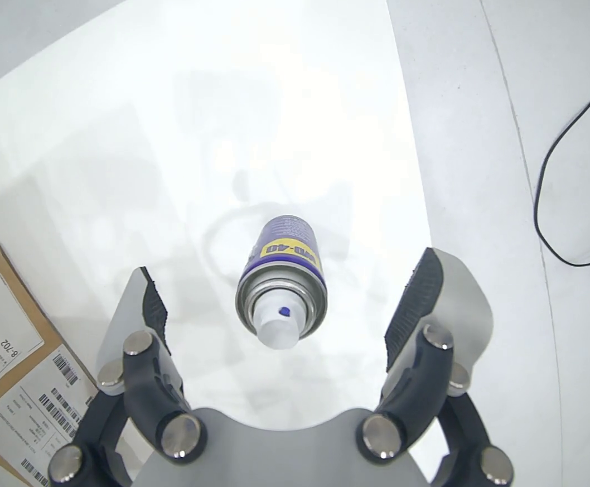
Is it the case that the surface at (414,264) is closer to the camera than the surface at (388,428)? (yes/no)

No

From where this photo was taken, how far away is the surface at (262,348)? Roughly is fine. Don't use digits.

Two hundred fifty-seven millimetres

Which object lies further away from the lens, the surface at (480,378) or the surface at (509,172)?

The surface at (480,378)

